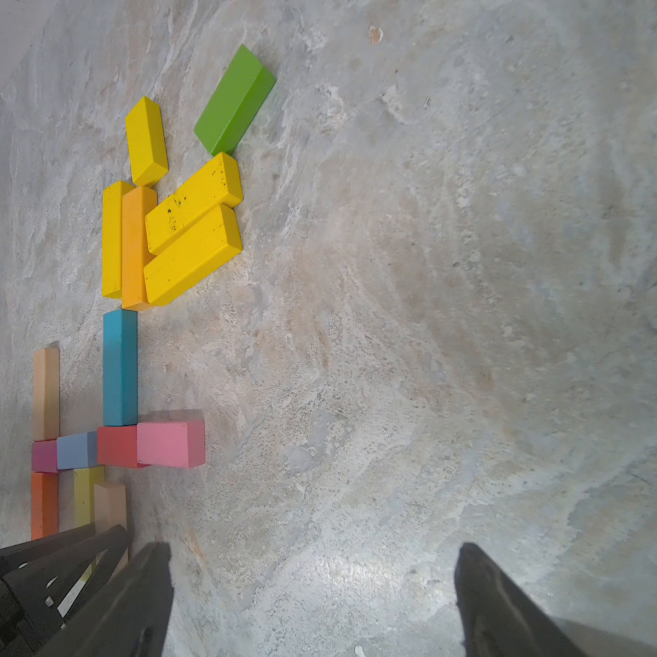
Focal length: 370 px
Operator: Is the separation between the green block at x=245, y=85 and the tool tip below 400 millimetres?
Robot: Yes
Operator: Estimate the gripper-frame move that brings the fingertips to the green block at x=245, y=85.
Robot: It's 42 millimetres left, 122 millimetres up and 216 millimetres forward.
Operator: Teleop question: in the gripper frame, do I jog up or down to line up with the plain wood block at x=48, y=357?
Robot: It's down.
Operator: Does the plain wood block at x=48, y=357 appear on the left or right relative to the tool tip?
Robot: I'm going with left.
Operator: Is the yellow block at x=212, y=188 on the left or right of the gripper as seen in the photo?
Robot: Confirmed: left.
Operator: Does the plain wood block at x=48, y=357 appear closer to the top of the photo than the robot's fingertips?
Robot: Yes.
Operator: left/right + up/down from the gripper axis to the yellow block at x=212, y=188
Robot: It's 67 millimetres left and 66 millimetres up.
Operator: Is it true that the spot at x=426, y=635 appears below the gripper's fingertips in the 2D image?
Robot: Yes.
